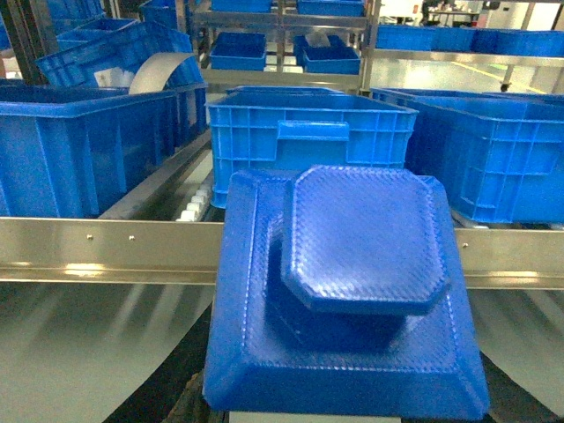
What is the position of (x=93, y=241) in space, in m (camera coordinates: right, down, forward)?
(-0.272, 0.029, 0.491)

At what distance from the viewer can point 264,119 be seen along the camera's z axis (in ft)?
1.70

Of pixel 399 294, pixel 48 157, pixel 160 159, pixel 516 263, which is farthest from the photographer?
pixel 160 159

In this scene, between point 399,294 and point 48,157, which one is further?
point 48,157

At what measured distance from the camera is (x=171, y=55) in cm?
85.8

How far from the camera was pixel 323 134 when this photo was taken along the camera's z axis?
524 millimetres

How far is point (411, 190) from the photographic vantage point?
0.212 ft

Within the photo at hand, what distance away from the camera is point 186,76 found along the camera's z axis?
106.9 centimetres

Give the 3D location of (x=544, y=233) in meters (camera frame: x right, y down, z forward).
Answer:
(0.367, 0.019, 0.513)

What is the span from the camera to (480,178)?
54.7cm

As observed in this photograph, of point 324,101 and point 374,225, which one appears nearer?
point 374,225

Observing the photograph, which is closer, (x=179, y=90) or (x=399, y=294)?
(x=399, y=294)

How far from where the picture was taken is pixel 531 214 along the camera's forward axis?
0.57 meters

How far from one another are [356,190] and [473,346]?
3.5 cm

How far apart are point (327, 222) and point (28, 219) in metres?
0.54

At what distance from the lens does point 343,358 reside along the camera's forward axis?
60 mm

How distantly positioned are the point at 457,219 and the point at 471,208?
0.117ft

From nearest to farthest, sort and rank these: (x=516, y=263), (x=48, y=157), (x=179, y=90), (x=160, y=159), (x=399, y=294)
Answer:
(x=399, y=294) → (x=48, y=157) → (x=516, y=263) → (x=160, y=159) → (x=179, y=90)

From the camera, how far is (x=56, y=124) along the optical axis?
44.1cm

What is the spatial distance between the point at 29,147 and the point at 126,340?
0.48m

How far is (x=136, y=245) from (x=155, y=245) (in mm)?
27

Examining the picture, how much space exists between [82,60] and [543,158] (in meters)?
1.00

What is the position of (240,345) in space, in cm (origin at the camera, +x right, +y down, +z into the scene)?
(-0.8, 2.0, 5.8)
